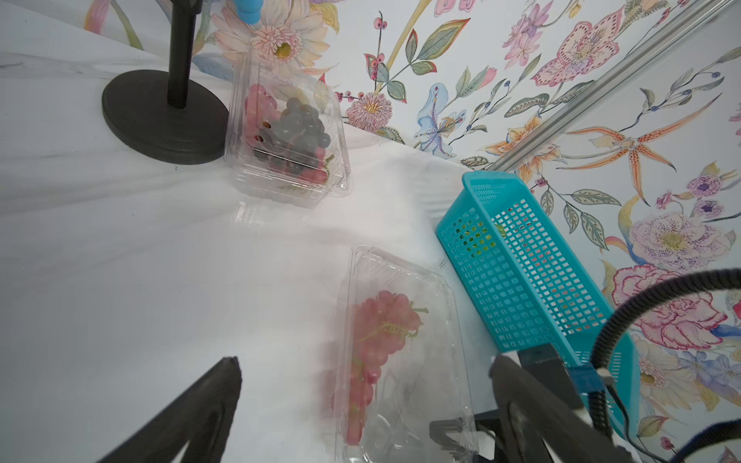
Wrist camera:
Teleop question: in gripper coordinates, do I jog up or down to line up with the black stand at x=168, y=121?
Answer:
up
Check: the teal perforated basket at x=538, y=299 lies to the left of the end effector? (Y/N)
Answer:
N
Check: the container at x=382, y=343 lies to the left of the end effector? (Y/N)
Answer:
N
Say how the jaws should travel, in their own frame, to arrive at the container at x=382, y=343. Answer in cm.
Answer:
1.5 right, 13.0 down and 12.1 forward
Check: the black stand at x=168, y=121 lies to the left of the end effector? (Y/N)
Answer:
Y
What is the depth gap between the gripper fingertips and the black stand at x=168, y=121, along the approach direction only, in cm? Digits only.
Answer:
20.9
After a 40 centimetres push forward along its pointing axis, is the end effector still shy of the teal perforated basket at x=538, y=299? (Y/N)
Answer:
N
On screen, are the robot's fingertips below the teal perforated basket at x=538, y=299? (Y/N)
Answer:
Y
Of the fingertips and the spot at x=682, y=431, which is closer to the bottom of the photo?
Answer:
the spot at x=682, y=431
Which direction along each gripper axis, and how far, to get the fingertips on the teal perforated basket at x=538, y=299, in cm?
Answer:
21.2 right, 13.3 down and 18.4 forward
